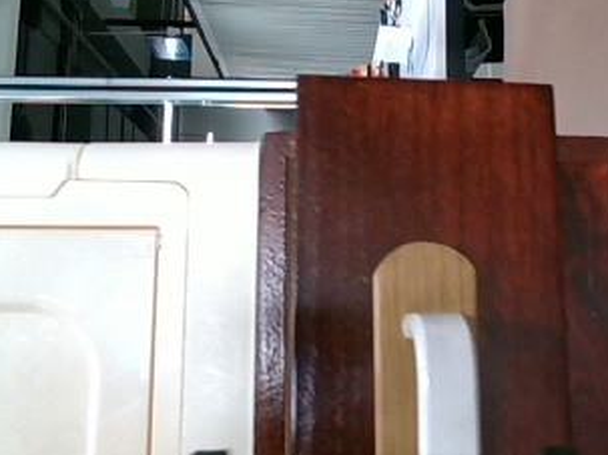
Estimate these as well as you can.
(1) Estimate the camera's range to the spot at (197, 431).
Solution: approximately 32.3 cm
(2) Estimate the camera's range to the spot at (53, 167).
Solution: approximately 33.5 cm
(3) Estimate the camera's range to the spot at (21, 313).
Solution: approximately 33.0 cm
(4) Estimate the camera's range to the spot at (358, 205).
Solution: approximately 22.2 cm
